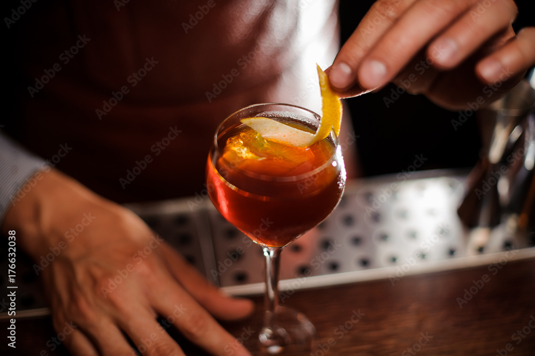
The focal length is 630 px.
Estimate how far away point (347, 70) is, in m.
0.391
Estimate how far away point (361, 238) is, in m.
0.505
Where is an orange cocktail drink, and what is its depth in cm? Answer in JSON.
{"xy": [274, 181], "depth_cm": 37.1}
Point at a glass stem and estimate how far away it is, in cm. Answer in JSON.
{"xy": [271, 285], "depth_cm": 42.8}
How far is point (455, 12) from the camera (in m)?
0.403
